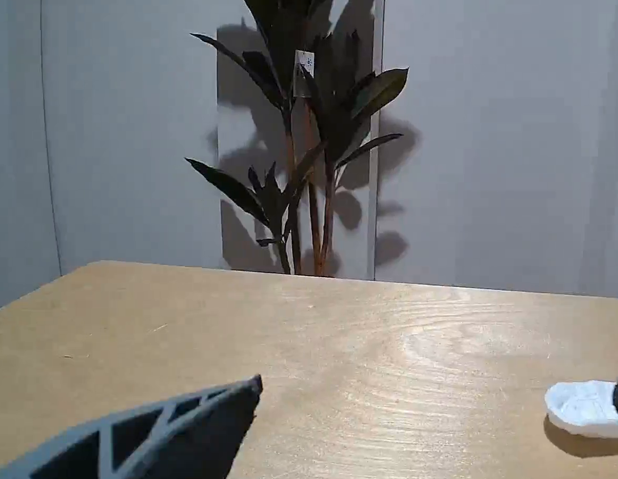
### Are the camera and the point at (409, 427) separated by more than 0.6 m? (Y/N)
N

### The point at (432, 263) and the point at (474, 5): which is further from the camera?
My answer is the point at (432, 263).

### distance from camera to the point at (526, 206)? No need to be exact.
Depth: 1.7 m.

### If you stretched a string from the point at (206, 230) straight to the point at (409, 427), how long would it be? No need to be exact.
Roughly 1.8 m.

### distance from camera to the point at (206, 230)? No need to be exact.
Maybe 2.0 m.

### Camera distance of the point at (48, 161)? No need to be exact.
That's 2.1 m.

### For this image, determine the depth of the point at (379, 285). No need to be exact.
It's roughly 0.5 m from the lens.

